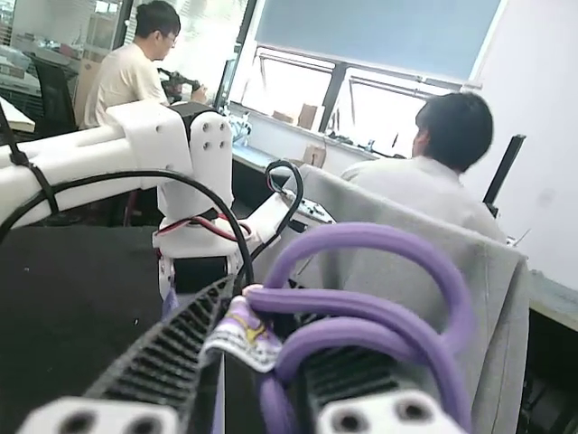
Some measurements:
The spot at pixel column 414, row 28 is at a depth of 2.6 m.
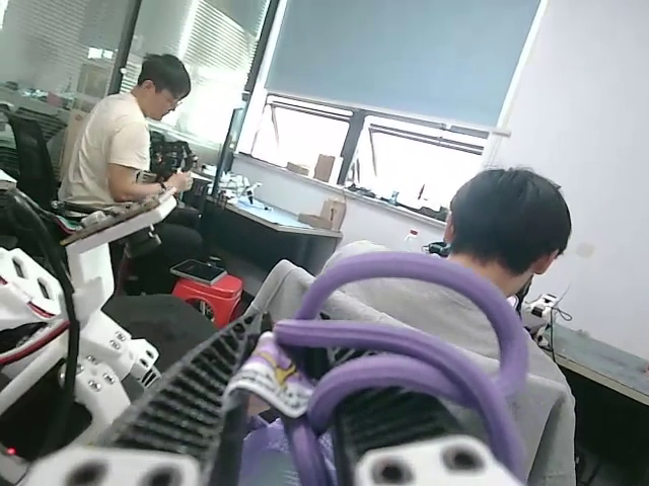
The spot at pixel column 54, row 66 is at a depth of 2.8 m.
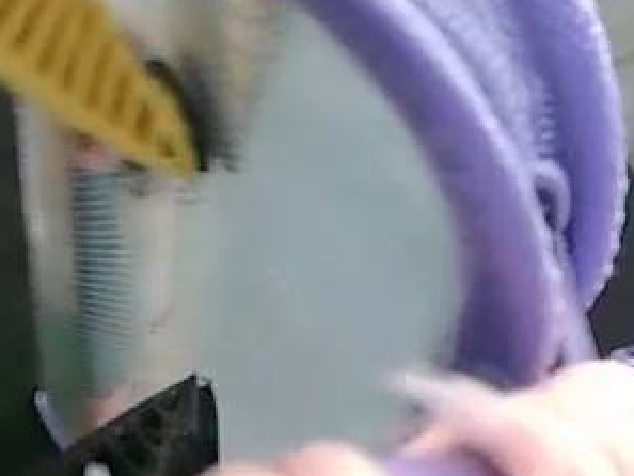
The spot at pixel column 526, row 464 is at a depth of 0.1 m.
